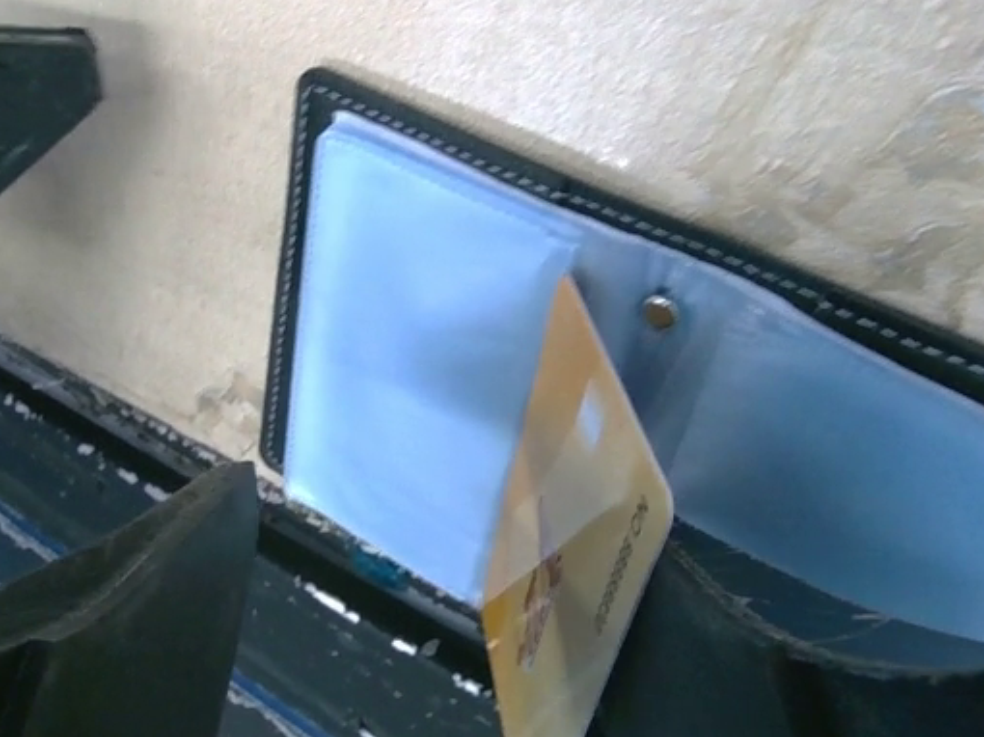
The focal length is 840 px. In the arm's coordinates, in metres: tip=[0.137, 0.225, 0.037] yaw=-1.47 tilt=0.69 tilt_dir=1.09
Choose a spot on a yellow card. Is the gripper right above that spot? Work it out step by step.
Yellow card: pixel (577, 504)
Where the gripper would land: (495, 412)
Offset right in the picture: about 0.032 m
Offset up in the picture: about 0.012 m (as if seen from straight overhead; perspective puts the point's pixel below the landing spot)
Picture right, in the arm's axes = (cos(yaw), sin(yaw)) = (cos(-1.47), sin(-1.47)) = (0.101, -0.995)
Picture up, in the arm's axes = (-sin(yaw), cos(yaw)) = (0.995, 0.101)
Move = offset right * picture right + offset up * picture up = 0.032 * (0.101, -0.995) + 0.012 * (0.995, 0.101) = (0.015, -0.031) m
New position = tip + move = (0.137, 0.225) + (0.015, -0.031) = (0.152, 0.194) m
Length of the move = sqrt(0.015^2 + (-0.031)^2) = 0.034 m
Lined up (within 0.02 m)? 0.034 >= 0.02, so no
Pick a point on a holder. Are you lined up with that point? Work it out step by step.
Holder: pixel (396, 367)
Where the gripper would land: (495, 412)
Offset right in the picture: about -0.025 m
Offset up in the picture: about 0.005 m
Picture right, in the arm's axes = (cos(yaw), sin(yaw)) = (cos(-1.47), sin(-1.47)) = (0.101, -0.995)
Picture up, in the arm's axes = (-sin(yaw), cos(yaw)) = (0.995, 0.101)
Move = offset right * picture right + offset up * picture up = -0.025 * (0.101, -0.995) + 0.005 * (0.995, 0.101) = (0.002, 0.025) m
New position = tip + move = (0.137, 0.225) + (0.002, 0.025) = (0.139, 0.250) m
Length of the move = sqrt(0.002^2 + 0.025^2) = 0.025 m
Lined up (within 0.02 m)? 0.025 >= 0.02, so no
